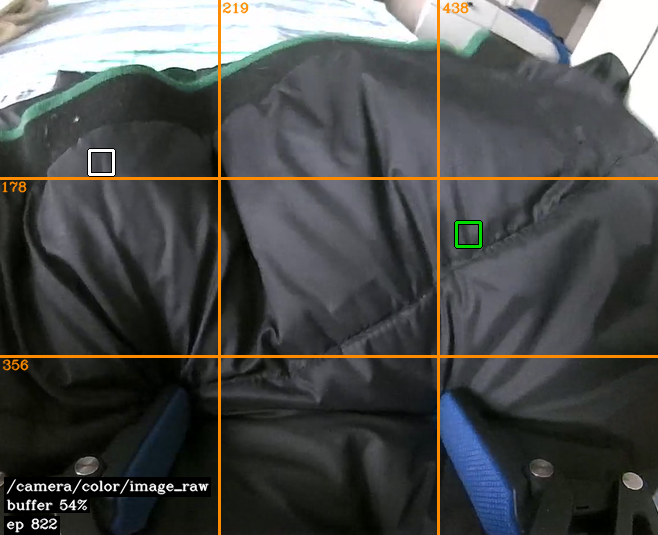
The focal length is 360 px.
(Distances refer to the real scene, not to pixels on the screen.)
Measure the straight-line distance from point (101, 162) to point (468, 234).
approximately 0.111 metres
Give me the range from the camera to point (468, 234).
approximately 0.095 metres
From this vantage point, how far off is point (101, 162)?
approximately 0.090 metres
